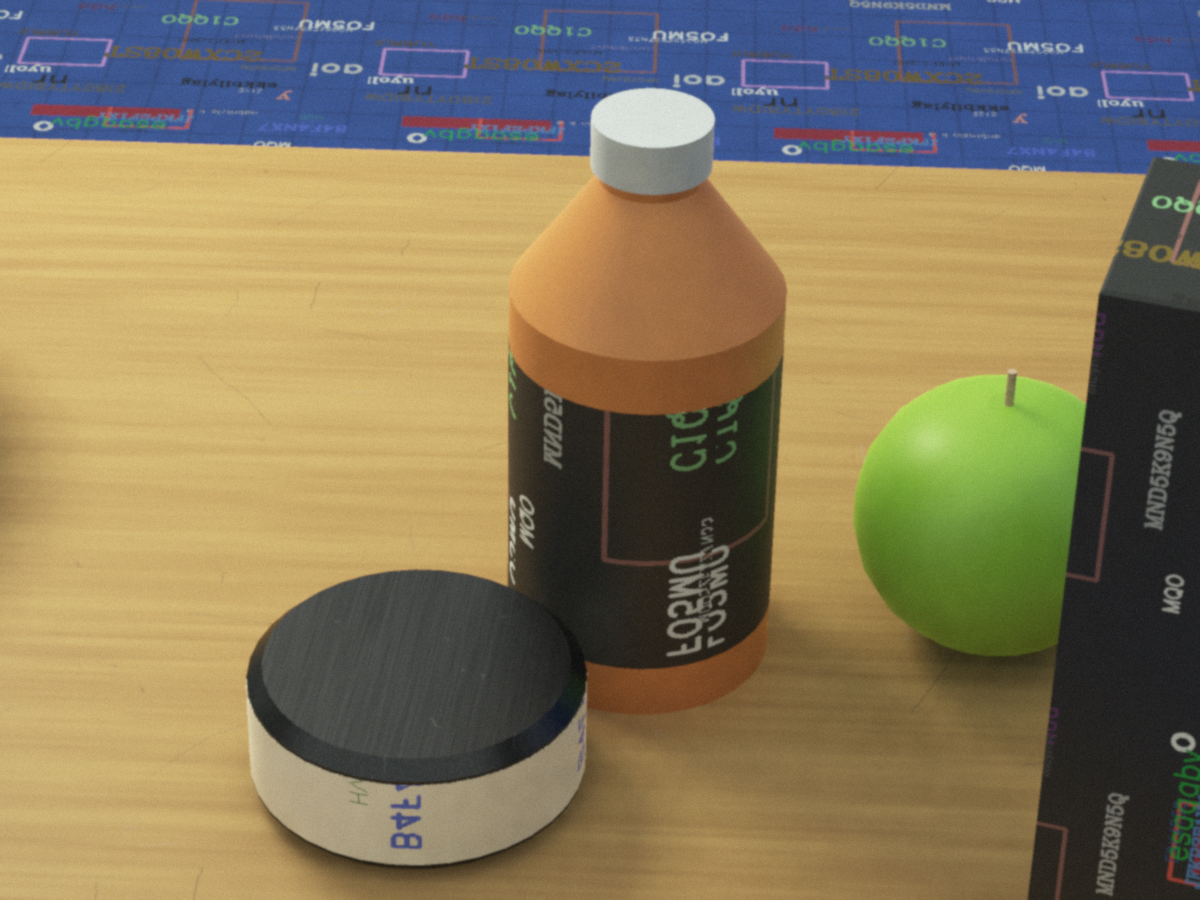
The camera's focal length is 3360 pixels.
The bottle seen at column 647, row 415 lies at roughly 32.4 in from the camera.
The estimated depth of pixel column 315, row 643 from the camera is 33.1 in.
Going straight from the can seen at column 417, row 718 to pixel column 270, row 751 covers 1.5 in.
